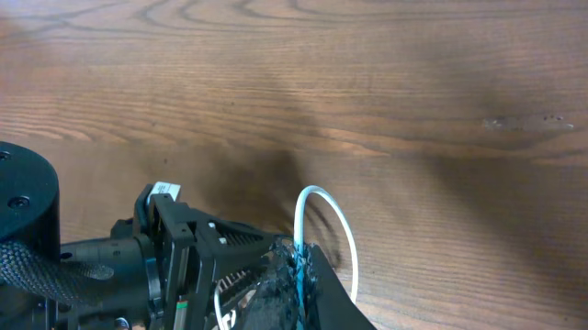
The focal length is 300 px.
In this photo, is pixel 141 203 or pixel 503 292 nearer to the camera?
pixel 141 203

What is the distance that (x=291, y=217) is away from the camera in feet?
1.131

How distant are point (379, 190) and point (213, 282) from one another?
206 millimetres

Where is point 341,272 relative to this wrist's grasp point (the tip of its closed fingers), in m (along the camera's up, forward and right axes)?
(-0.081, 0.219, 0.053)

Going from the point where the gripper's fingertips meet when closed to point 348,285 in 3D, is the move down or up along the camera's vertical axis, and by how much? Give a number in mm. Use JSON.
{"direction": "down", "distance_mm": 92}

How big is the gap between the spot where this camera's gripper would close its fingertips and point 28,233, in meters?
0.101

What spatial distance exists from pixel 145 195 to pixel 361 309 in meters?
0.233

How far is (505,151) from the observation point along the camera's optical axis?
0.312 metres

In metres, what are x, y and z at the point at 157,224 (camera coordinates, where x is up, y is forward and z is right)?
(-0.041, 0.203, -0.091)

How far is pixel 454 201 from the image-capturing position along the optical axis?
308mm

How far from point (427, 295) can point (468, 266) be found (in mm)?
48

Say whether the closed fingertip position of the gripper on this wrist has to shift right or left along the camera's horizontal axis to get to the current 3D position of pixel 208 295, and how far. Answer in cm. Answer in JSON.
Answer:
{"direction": "left", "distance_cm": 5.3}

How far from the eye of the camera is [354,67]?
391 millimetres

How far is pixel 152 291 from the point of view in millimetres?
179

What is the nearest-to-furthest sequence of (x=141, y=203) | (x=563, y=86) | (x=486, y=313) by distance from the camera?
(x=141, y=203) → (x=486, y=313) → (x=563, y=86)

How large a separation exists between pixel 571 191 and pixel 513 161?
0.178 ft

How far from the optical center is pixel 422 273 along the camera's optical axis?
0.294 meters

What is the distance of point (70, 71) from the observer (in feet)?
1.740

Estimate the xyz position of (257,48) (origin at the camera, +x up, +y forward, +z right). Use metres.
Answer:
(0.172, 0.442, -0.050)

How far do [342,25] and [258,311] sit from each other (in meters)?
0.430

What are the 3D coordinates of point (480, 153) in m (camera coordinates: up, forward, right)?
(0.011, 0.317, 0.202)

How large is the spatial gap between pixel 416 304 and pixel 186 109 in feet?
1.249

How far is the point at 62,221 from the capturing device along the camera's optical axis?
0.425 meters

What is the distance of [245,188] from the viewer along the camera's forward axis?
371mm

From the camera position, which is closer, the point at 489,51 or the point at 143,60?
the point at 489,51

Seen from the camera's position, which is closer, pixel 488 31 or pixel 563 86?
pixel 563 86

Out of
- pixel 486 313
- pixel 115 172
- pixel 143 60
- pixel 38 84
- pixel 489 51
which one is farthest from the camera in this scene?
pixel 38 84
